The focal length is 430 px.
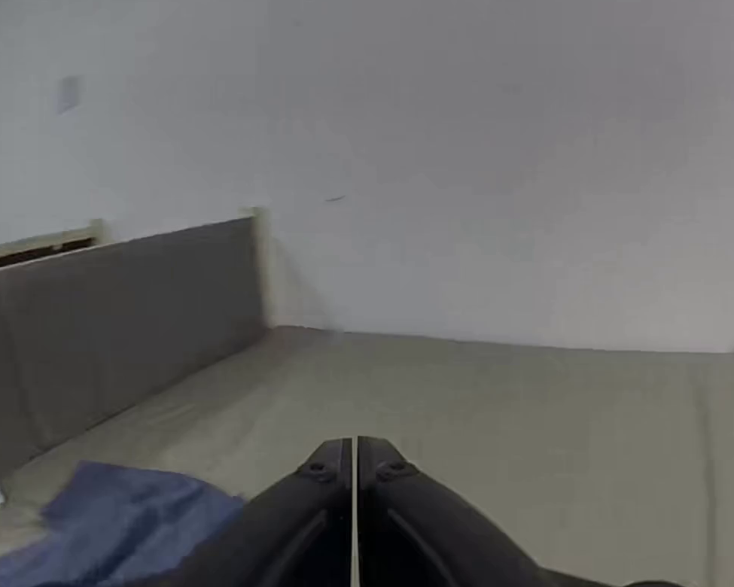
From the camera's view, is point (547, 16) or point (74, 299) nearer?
point (74, 299)

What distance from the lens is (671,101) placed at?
78.3 centimetres

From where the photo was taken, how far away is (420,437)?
0.717 m

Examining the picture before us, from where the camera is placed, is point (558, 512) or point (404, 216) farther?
point (404, 216)

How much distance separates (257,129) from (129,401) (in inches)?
33.98

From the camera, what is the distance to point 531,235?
1011 mm

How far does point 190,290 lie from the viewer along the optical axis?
3.297 feet

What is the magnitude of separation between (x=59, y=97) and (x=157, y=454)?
1.896 m

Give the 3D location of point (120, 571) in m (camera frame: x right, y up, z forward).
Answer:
(-0.305, -0.357, 0.407)

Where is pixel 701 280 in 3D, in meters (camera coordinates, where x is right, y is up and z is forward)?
(0.839, 0.020, 0.865)

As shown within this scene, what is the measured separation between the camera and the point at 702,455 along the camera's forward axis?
53.8 centimetres

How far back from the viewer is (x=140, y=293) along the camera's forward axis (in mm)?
860

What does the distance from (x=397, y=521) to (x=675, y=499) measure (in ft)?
2.101

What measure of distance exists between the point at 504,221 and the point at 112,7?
5.810 feet

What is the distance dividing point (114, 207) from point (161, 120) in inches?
18.35

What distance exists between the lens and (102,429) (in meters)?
0.732

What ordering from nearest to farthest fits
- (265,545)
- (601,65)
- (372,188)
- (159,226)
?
1. (265,545)
2. (601,65)
3. (372,188)
4. (159,226)

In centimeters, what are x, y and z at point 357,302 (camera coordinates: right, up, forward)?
(-2.8, -2.8, 125.0)

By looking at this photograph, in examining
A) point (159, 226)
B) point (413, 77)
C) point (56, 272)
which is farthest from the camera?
point (159, 226)

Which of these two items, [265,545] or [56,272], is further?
[56,272]

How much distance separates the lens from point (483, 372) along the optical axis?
0.944 meters

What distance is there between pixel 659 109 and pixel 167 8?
5.289ft

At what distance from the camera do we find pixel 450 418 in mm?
769
